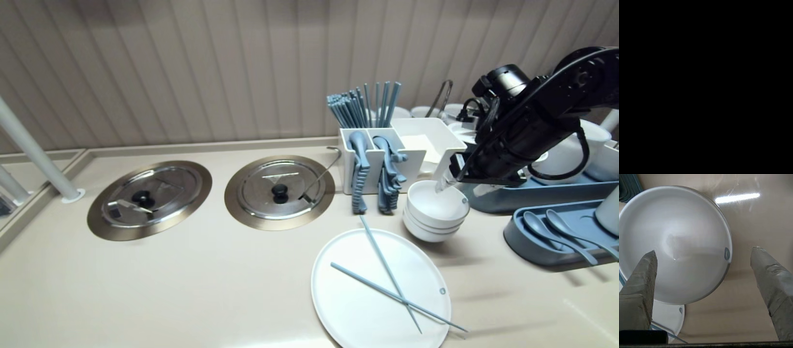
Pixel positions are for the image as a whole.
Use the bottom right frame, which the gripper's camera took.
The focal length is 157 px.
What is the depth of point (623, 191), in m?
0.18
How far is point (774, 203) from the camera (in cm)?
23.8
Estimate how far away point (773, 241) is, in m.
0.26
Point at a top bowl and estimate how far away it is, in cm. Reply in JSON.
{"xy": [673, 234], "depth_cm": 18.6}
